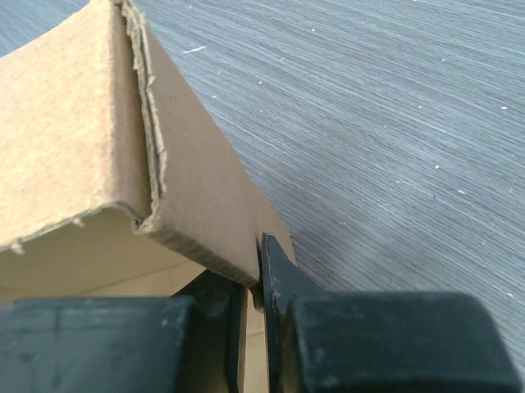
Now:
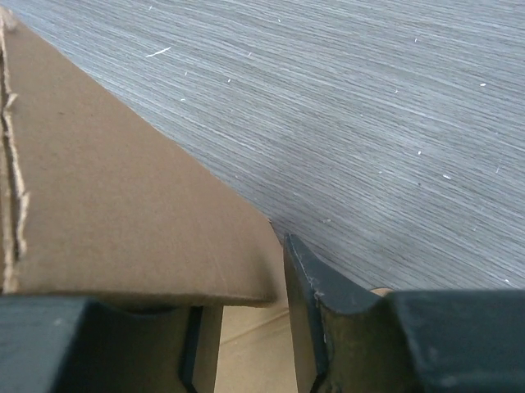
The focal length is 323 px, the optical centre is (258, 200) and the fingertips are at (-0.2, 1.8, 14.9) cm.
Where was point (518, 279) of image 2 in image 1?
[521, 294]
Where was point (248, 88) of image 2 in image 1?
[277, 91]
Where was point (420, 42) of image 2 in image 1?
[447, 63]
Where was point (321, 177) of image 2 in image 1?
[341, 181]
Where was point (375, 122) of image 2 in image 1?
[397, 134]
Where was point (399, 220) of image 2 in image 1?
[412, 229]
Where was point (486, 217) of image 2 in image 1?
[495, 233]
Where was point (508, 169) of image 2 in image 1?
[520, 190]
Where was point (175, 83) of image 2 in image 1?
[208, 81]
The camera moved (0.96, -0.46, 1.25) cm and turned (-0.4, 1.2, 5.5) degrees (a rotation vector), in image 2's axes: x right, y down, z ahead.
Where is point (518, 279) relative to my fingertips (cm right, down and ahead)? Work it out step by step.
Same point in image 1: (521, 294)
Lens distortion: small
Corrected for the turn = (521, 294) rotated by (0.4, -1.2, -5.5) degrees = (517, 265)
Shift in y = 265 - 279 = -14 px
Pixels from centre = 265 - 200 = 65 px
Depth = (focal length × move down - pixels from centre × move ahead) / shift = (323 × (-0.46) - 65 × 1.25) / (-14) = (-148.58 - 81.25) / (-14) = -229.83 / (-14) = 16.4 cm
Right of the camera ≈ 13.4 cm
Down from the camera ≈ 4.1 cm
From the fingertips = (right, down, depth) - fingertips = (13.4, 4.1, 16.4) - (-0.2, 1.8, 14.9) = (13.6, 2.3, 1.5) cm
Would closing now pinch that exact spot? no
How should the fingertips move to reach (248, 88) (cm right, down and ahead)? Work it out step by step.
Same point in image 1: (277, 91)
Lens distortion: small
Corrected for the turn = (277, 91) rotated by (0.4, -1.2, -5.5) degrees = (260, 88)
Shift in x = 260 - 248 = 12 px
Pixels from centre = 260 - 258 = 2 px
Depth = (focal length × move right - pixels from centre × move ahead) / shift = (323 × 0.96 - 2 × 1.25) / 12 = (310.08 - 2.5) / 12 = 307.58 / 12 = 25.6 cm
Right of the camera = (x - centre x) × depth / focal length = (248 - 258) × 25.6 / 323 = -0.8 cm
Down from the camera = (y - centre y) × depth / focal length = (88 - 200) × 25.6 / 323 = -8.9 cm
From the fingertips = (right, down, depth) - fingertips = (-0.8, -8.9, 25.6) - (-0.2, 1.8, 14.9) = (-0.6, -10.7, 10.7) cm
Would closing now pinch that exact spot? no
